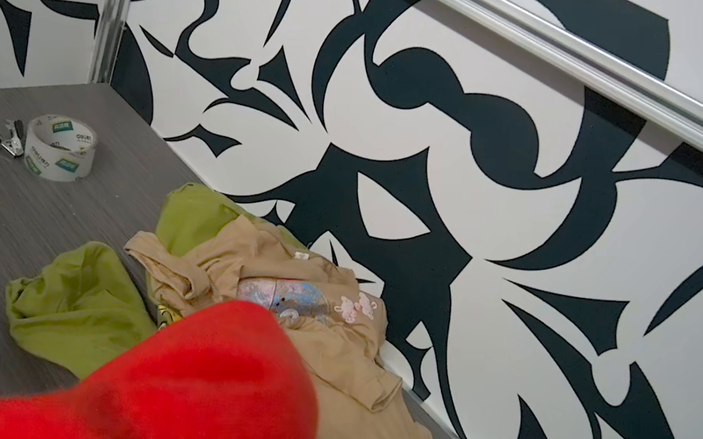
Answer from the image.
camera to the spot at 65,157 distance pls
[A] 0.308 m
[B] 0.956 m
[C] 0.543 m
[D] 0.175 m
[C] 0.543 m
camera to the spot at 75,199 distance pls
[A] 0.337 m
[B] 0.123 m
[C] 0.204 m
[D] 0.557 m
[D] 0.557 m
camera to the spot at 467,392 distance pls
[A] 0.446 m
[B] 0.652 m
[B] 0.652 m
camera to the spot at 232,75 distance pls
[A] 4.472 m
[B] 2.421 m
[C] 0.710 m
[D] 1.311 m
[C] 0.710 m
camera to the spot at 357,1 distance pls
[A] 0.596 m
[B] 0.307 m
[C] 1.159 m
[A] 0.596 m
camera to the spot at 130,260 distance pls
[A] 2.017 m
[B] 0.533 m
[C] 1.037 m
[B] 0.533 m
